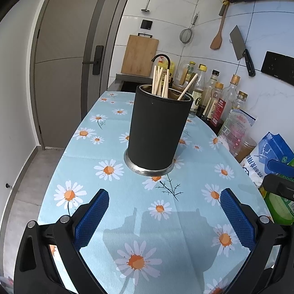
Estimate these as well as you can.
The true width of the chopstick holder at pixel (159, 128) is 9.8 centimetres.
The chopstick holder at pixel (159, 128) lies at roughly 23.0 centimetres from the camera.
